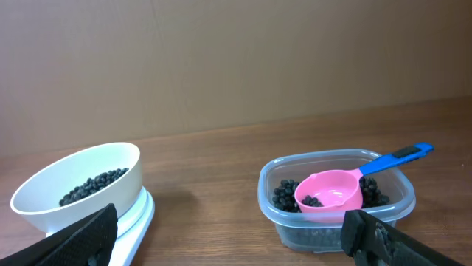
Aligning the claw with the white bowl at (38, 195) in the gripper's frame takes 0.285 metres left and 0.155 metres down.
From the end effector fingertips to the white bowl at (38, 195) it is 0.382 metres.
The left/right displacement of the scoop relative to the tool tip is 0.118 metres right.
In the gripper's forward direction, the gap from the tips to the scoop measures 0.165 metres.
